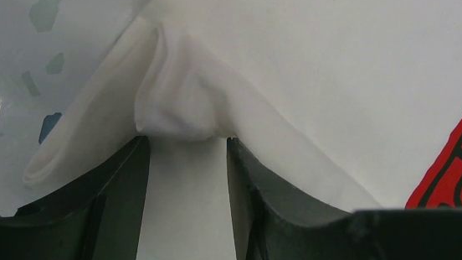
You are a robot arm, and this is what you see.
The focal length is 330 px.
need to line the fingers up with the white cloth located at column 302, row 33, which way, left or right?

right

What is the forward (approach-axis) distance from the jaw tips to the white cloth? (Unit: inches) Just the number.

2.2

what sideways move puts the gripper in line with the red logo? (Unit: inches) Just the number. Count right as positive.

+7.1

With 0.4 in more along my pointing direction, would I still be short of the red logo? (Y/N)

Y

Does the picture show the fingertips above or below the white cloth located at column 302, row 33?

below

